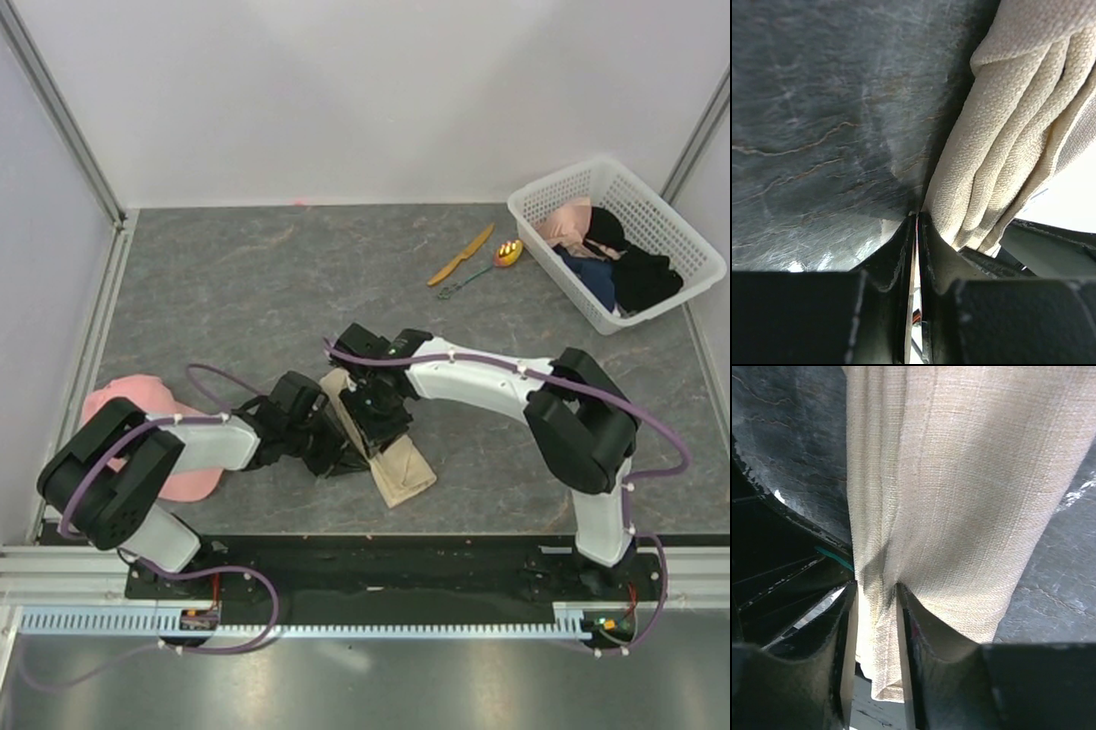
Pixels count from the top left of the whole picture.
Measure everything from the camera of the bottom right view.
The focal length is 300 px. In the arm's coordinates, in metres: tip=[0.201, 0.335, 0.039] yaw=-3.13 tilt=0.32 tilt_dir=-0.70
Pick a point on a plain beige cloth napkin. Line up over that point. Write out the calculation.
Plain beige cloth napkin: pixel (942, 480)
Where the gripper would land: (878, 583)
Offset right in the image ~ 0.025 m
Offset up in the image ~ 0.054 m
Image right, in the arm's axes = (cos(yaw), sin(yaw)) = (cos(-3.13), sin(-3.13)) = (-1.000, -0.012)
Image up, in the arm's axes = (-sin(yaw), cos(yaw)) = (0.012, -1.000)
Move = offset right * image right + offset up * image up = 0.025 * (-1.000, -0.012) + 0.054 * (0.012, -1.000) = (-0.024, -0.054) m
Target = tip + move = (0.201, 0.335) + (-0.024, -0.054) = (0.177, 0.281) m
Distance to move = sqrt((-0.024)**2 + (-0.054)**2) = 0.059 m
Lined up before moving (within 0.02 m)? 0.059 >= 0.02, so no
